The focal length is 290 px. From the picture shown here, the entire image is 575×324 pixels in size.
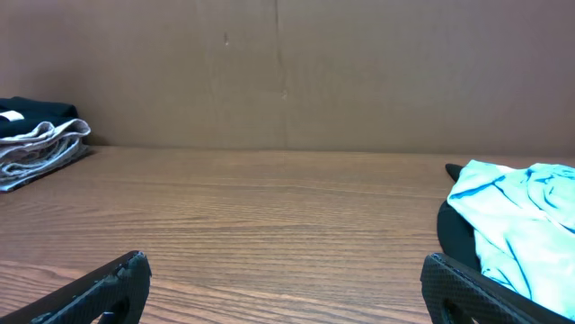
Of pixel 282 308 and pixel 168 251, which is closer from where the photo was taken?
pixel 282 308

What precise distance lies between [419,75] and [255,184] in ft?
1.181

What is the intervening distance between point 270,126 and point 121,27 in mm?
357

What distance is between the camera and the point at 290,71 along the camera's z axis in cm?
56.5

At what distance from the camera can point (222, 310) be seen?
0.296 metres

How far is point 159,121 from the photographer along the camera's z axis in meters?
0.673

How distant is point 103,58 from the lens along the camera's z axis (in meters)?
0.620

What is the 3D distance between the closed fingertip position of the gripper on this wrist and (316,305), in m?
0.232

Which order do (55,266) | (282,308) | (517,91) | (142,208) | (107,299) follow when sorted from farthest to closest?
1. (517,91)
2. (142,208)
3. (55,266)
4. (282,308)
5. (107,299)

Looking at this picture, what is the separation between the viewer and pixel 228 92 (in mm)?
607

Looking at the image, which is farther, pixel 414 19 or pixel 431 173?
pixel 431 173

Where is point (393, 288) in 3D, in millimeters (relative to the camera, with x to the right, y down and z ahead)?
(116, 136, 310)

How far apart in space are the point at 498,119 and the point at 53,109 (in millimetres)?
951

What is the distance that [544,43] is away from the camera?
48.0 cm

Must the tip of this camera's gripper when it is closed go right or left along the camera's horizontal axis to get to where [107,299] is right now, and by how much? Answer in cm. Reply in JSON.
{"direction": "left", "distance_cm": 4.5}

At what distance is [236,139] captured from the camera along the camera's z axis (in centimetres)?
66.2

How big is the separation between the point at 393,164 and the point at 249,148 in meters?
0.313

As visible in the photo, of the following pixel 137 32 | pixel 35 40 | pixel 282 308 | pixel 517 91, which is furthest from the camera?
pixel 35 40

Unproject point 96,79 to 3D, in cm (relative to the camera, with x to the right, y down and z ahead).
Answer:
(-42.3, -18.2, 64.9)

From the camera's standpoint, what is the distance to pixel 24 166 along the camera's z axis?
0.553 meters

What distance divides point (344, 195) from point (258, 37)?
12.93 inches

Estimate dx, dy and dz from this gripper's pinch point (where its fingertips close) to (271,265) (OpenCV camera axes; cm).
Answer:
(-1.5, 9.1, 25.3)

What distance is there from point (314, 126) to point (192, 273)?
1.253 ft

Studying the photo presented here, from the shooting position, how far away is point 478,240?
1.089ft

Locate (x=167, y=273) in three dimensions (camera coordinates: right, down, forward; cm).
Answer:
(-13.9, 13.3, 34.5)

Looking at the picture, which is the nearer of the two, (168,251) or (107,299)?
(107,299)

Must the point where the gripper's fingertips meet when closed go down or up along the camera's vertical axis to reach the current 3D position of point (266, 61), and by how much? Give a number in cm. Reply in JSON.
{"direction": "up", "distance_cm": 22.6}
